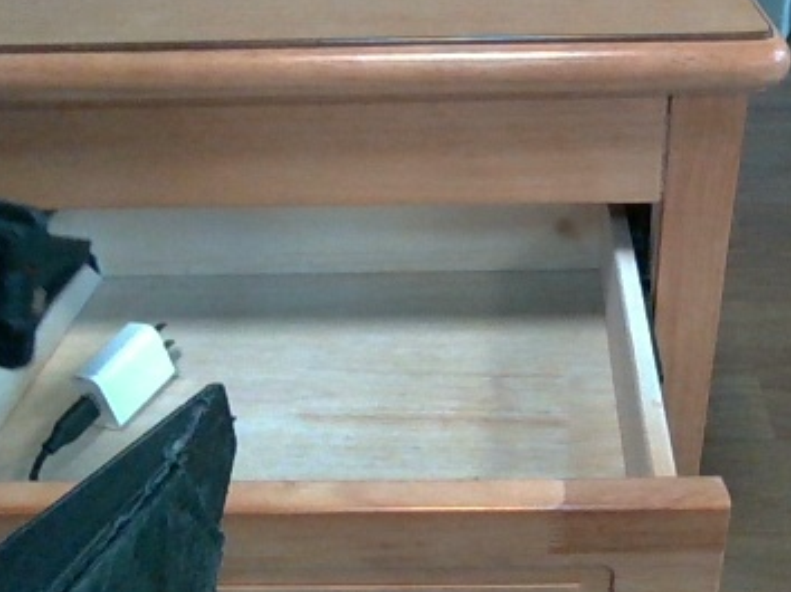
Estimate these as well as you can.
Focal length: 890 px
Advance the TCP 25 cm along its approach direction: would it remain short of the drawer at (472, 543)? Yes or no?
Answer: no
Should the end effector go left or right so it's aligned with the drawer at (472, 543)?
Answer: I'm going with left.
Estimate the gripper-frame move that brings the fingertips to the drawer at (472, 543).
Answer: The gripper should go 2.1 cm to the left, 17.8 cm down and 12.6 cm forward.
